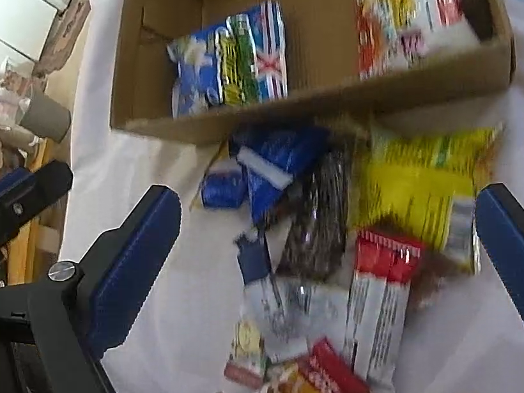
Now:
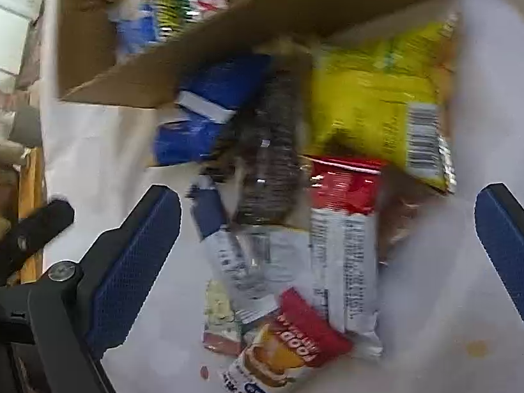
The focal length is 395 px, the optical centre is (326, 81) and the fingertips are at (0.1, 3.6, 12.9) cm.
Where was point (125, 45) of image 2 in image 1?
[183, 86]
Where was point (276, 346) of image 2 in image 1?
[301, 384]
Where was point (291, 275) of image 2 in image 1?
[325, 326]
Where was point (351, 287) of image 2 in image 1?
[380, 343]
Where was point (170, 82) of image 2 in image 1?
[223, 130]
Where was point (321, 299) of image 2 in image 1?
[349, 349]
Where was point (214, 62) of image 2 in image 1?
[276, 127]
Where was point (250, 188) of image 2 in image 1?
[296, 245]
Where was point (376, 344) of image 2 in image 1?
[391, 391]
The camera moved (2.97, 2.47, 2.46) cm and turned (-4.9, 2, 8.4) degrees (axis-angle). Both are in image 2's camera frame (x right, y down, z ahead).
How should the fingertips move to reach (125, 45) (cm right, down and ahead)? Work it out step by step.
Match in image 1: (183, 86)
Lens distortion: too large to triangulate
Depth by eye ≈ 27.7 cm
Right of the camera ≈ -15.6 cm
Down from the camera ≈ -2.8 cm
From the fingertips = (right, down, depth) - fingertips = (-15.6, -2.8, 27.7) - (0.1, 3.6, 12.9) = (-15.7, -6.4, 14.8) cm
Is that point where the fingertips would close? no
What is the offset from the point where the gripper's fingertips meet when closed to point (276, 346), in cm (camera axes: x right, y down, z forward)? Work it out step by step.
Match in image 1: (301, 384)
Lens distortion: too large to triangulate
Depth by eye ≈ 16.7 cm
Right of the camera ≈ -2.6 cm
Down from the camera ≈ 13.5 cm
From the fingertips = (right, down, depth) - fingertips = (-2.6, 13.5, 16.7) - (0.1, 3.6, 12.9) = (-2.7, 9.9, 3.8) cm
Is that point where the fingertips would close? no
